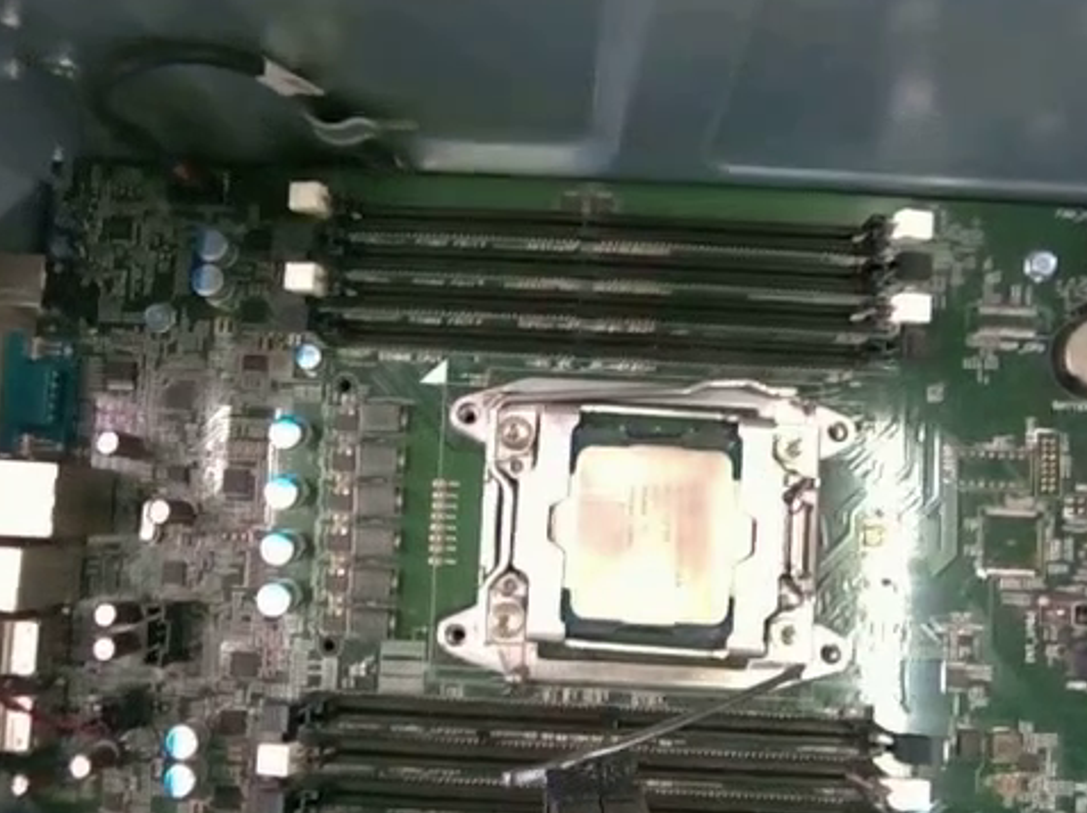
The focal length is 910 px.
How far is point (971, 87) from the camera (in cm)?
18.1
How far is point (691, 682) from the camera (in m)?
0.22
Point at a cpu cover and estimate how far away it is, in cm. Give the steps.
Location: (520, 543)
Endpoints: (487, 528), (817, 538)
Apparent size = √((817 − 487)² + (538 − 528)²) = 330 px
Actual size ≈ 8.2 cm
Distance = focal length × actual size ÷ apparent size = 910 × 8.2 ÷ 330 = 22.6 cm
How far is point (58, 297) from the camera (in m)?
0.22
